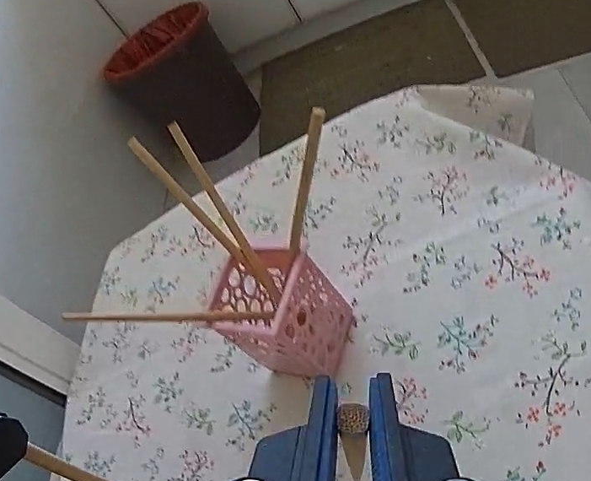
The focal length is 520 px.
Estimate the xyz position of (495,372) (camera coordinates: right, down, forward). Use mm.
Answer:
(150, 100, 364)

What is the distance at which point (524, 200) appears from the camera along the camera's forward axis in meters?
0.44

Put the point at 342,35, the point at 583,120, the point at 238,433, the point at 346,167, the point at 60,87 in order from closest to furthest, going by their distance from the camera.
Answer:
the point at 238,433 < the point at 346,167 < the point at 583,120 < the point at 60,87 < the point at 342,35

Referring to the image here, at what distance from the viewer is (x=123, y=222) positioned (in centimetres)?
102.7

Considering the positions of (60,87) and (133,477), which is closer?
(133,477)

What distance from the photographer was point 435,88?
587 millimetres

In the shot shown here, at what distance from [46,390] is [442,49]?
975 mm

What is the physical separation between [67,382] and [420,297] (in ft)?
1.53

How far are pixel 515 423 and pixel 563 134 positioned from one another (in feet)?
2.00

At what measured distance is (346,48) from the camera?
1195 millimetres

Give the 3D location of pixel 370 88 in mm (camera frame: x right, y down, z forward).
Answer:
(155, -325, 1067)

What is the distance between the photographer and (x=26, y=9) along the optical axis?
2.882 feet

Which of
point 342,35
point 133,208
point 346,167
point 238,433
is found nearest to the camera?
point 238,433

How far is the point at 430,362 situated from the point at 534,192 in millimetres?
184

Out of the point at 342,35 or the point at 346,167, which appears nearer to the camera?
the point at 346,167

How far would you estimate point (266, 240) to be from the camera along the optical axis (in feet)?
1.83

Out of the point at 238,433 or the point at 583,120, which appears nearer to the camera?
the point at 238,433

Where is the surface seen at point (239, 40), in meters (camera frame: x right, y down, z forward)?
(-0.149, -0.506, 1.246)

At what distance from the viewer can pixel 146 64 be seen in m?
0.95

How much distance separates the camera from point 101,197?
0.98m

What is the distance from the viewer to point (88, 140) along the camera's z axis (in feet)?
3.25

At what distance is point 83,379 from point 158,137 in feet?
2.50

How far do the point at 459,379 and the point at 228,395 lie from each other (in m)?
0.22
